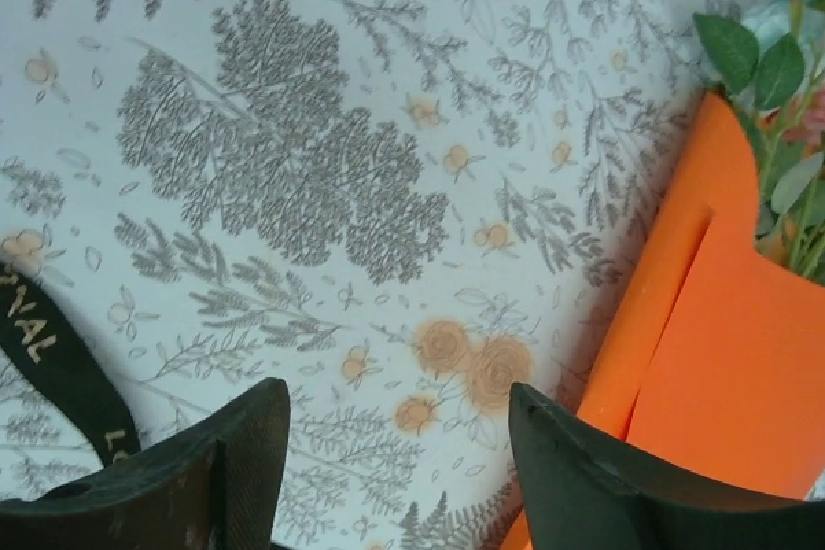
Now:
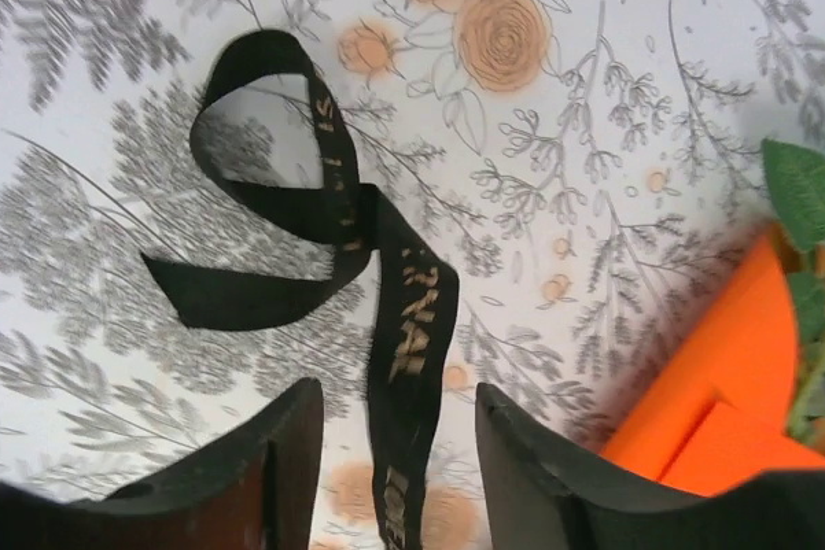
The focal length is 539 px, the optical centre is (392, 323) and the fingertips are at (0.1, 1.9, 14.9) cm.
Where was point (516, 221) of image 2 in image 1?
[525, 98]
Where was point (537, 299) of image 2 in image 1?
[549, 163]
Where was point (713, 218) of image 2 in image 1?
[661, 90]
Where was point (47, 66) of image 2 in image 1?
out of view
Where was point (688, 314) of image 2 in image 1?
[656, 170]
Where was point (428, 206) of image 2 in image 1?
[461, 89]
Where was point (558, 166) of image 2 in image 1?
[548, 52]
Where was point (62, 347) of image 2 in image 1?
[187, 232]
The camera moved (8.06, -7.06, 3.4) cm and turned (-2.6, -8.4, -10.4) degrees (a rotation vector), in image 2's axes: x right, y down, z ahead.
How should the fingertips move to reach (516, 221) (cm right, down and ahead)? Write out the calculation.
Same point in image 1: (525, 98)
Lens distortion: small
Corrected for the turn = (525, 98) rotated by (2.6, 8.4, 10.4) degrees = (661, 93)
Shift in x = 661 - 516 = 145 px
Pixels from centre = 661 - 392 = 269 px
Depth = (focal length × move right - pixels from centre × move ahead) / shift = (539 × 8.06 - 269 × 3.4) / 145 = (4344.34 - 914.6) / 145 = 3429.74 / 145 = 23.7 cm
Right of the camera = (x - centre x) × depth / focal length = (516 - 392) × 23.7 / 539 = 5.5 cm
Down from the camera = (y - centre y) × depth / focal length = (221 - 323) × 23.7 / 539 = -4.5 cm
From the fingertips = (right, down, depth) - fingertips = (5.5, -4.5, 23.7) - (0.1, 1.9, 14.9) = (5.4, -6.4, 8.8) cm
Between the fingers? no
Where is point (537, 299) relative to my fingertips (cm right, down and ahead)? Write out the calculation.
Same point in image 1: (549, 163)
Lens distortion: small
Corrected for the turn = (549, 163) rotated by (2.6, 8.4, 10.4) degrees = (673, 166)
Shift in x = 673 - 537 = 136 px
Pixels from centre = 673 - 392 = 281 px
Depth = (focal length × move right - pixels from centre × move ahead) / shift = (539 × 8.06 - 281 × 3.4) / 136 = (4344.34 - 955.4) / 136 = 3388.94 / 136 = 24.9 cm
Right of the camera = (x - centre x) × depth / focal length = (537 - 392) × 24.9 / 539 = 6.7 cm
Down from the camera = (y - centre y) × depth / focal length = (299 - 323) × 24.9 / 539 = -1.1 cm
From the fingertips = (right, down, depth) - fingertips = (6.7, -1.1, 24.9) - (0.1, 1.9, 14.9) = (6.6, -3.0, 10.0) cm
Between the fingers? no
